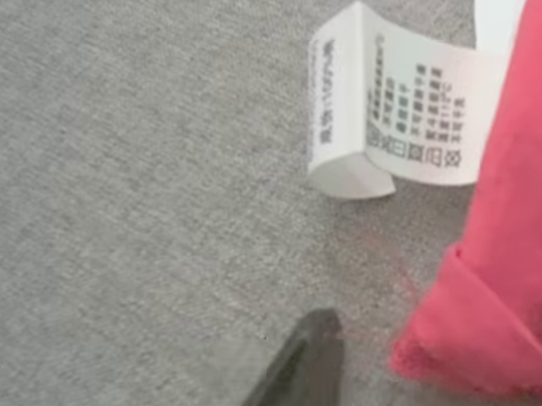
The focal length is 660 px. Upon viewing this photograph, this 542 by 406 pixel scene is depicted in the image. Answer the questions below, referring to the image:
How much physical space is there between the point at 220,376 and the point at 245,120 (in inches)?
1.93

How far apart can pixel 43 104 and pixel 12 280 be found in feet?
0.127

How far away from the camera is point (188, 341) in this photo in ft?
0.347

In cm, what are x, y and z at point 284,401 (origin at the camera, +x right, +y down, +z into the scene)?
(0.2, 2.6, 8.8)

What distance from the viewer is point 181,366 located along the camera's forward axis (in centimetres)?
10.4

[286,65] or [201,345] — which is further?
[286,65]

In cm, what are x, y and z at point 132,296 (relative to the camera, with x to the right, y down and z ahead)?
(-2.2, 1.5, 11.4)

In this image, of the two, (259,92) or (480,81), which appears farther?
(259,92)

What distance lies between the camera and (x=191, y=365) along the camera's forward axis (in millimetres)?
104

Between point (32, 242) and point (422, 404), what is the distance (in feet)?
0.241

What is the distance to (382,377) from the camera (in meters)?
0.093

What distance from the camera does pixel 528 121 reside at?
96 millimetres

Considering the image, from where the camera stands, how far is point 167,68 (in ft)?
0.463

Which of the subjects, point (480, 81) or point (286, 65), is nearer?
point (480, 81)

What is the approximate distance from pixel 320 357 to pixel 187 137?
0.180ft

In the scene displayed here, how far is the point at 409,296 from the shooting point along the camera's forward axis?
0.326 feet

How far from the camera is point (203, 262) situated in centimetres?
11.3

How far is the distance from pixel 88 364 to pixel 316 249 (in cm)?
3.9

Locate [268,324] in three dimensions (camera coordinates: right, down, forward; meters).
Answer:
(0.000, 0.019, 0.104)

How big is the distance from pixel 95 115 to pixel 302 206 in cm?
4.8

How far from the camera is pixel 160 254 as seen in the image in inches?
4.59
